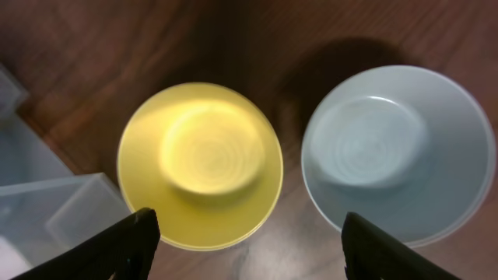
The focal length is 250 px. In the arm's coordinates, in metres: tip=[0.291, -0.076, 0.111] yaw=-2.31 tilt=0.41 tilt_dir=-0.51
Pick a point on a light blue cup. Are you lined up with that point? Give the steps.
Light blue cup: at (398, 156)
Going straight down, the gripper lands at: (260, 177)
Offset right in the image ≈ 0.112 m
Offset up in the image ≈ 0.018 m
Image right, in the arm's axes = (cos(yaw), sin(yaw)) = (cos(-2.31), sin(-2.31)) = (-0.674, -0.739)
Image up, in the arm's axes = (-sin(yaw), cos(yaw)) = (0.739, -0.674)
Move = offset right · image right + offset up · image up = 0.112 · (-0.674, -0.739) + 0.018 · (0.739, -0.674) = (-0.062, -0.095) m
Target = tip + move = (0.291, -0.076) + (-0.062, -0.095) = (0.229, -0.171) m
Length of the move = √((-0.062)² + (-0.095)²) = 0.113 m
Lined up (within 0.02 m)? 0.113 ≥ 0.02, so no
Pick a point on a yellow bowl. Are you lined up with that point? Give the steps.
Yellow bowl: at (201, 164)
Going straight down, the gripper lands at: (260, 177)
Offset right in the image ≈ -0.051 m
Offset up in the image ≈ 0.008 m
Image right, in the arm's axes = (cos(yaw), sin(yaw)) = (cos(-2.31), sin(-2.31)) = (-0.674, -0.739)
Image up, in the arm's axes = (-sin(yaw), cos(yaw)) = (0.739, -0.674)
Move = offset right · image right + offset up · image up = -0.051 · (-0.674, -0.739) + 0.008 · (0.739, -0.674) = (0.040, 0.032) m
Target = tip + move = (0.291, -0.076) + (0.040, 0.032) = (0.331, -0.044) m
Length of the move = √(0.040² + 0.032²) = 0.051 m
Lined up (within 0.02 m)? 0.051 ≥ 0.02, so no
